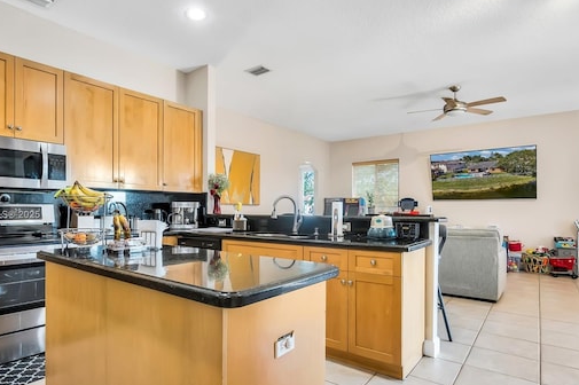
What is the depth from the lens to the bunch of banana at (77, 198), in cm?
183.9
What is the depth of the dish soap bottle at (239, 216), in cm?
364.3
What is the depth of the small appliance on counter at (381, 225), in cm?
278.5
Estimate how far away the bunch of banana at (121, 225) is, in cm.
185.9
